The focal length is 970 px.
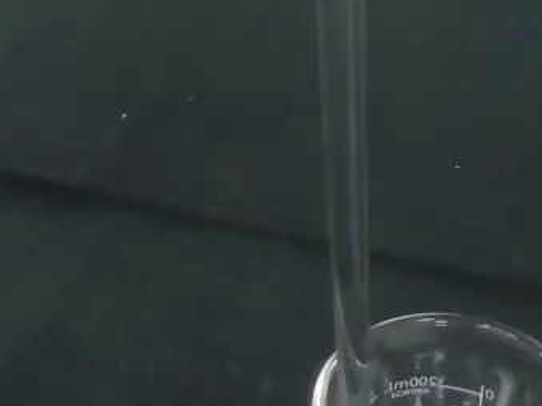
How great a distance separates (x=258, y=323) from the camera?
1.330 ft

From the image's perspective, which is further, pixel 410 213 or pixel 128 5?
pixel 128 5

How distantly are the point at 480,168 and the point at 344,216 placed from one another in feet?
0.247

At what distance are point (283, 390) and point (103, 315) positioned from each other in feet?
0.285

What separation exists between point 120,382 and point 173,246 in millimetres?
82

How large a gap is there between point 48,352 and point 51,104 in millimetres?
188

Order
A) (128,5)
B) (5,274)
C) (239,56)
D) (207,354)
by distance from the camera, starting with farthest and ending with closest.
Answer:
(128,5)
(239,56)
(5,274)
(207,354)

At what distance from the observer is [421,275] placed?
424mm

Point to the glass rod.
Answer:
[339, 107]

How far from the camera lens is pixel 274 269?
0.431m

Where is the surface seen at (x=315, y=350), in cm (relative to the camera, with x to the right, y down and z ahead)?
(1.8, 5.9, 39.3)

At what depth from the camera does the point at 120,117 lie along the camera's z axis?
20.73 inches

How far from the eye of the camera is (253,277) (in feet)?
1.399

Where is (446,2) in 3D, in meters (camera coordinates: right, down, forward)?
(0.105, -0.121, 0.606)

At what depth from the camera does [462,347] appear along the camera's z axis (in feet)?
0.880

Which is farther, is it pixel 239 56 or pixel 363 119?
pixel 239 56

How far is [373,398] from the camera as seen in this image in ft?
0.901

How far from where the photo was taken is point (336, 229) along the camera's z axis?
0.444m
